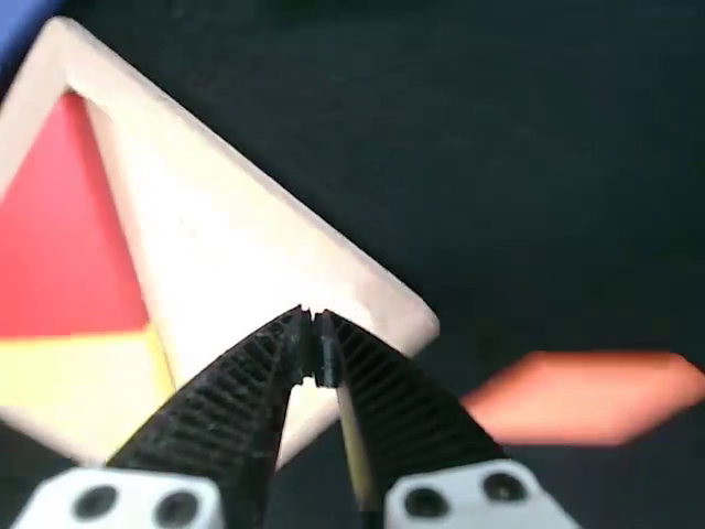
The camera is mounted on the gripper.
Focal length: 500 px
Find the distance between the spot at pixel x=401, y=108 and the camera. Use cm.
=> The spot at pixel x=401, y=108 is at a depth of 13.0 cm.
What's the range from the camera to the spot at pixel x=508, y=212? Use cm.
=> The spot at pixel x=508, y=212 lies at roughly 14.2 cm from the camera.
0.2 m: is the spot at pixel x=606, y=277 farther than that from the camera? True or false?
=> false
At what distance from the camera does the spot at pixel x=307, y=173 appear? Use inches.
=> The distance between the lens and the spot at pixel x=307, y=173 is 5.4 in.
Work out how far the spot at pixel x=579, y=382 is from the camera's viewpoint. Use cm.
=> The spot at pixel x=579, y=382 appears at a camera distance of 16.7 cm.
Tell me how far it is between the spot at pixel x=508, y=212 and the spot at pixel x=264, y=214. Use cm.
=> The distance of the spot at pixel x=508, y=212 from the spot at pixel x=264, y=214 is about 6.9 cm.
